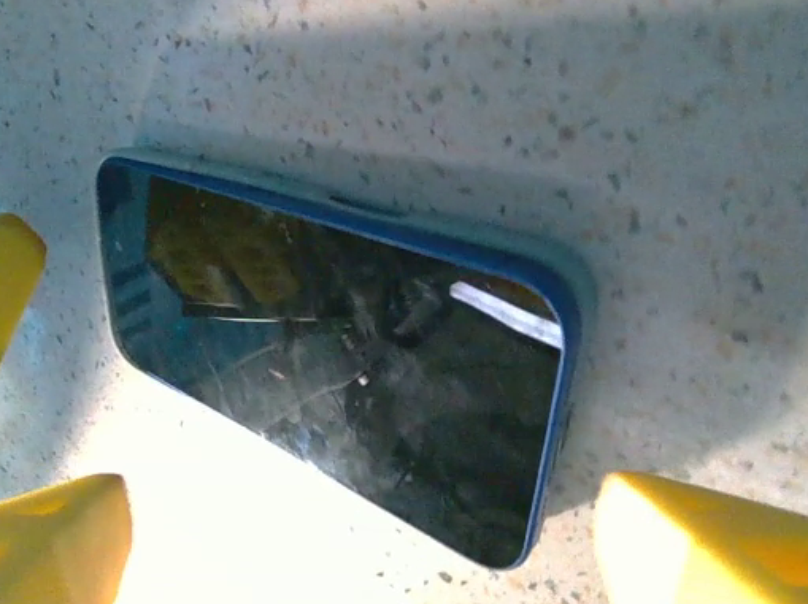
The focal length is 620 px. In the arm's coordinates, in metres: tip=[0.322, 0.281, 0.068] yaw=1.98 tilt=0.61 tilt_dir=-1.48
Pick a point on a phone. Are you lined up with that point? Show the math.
Phone: at (397, 349)
Spot straight below the gripper: (482, 393)
Error right in the picture ≈ -0.020 m
Error up in the picture ≈ 0.006 m
Picture right, in the arm's axes = (cos(yaw), sin(yaw)) = (cos(1.98), sin(1.98)) = (-0.398, 0.917)
Picture up, in the arm's axes = (-sin(yaw), cos(yaw)) = (-0.917, -0.398)
Move = error right * picture right + error up * picture up = -0.020 * (-0.398, 0.917) + 0.006 * (-0.917, -0.398) = (0.002, -0.021) m
New position = tip + move = (0.322, 0.281) + (0.002, -0.021) = (0.324, 0.260) m
Distance to move = sqrt(0.002^2 + (-0.021)^2) = 0.021 m
Lined up (within 0.02 m)? 0.021 >= 0.02, so no
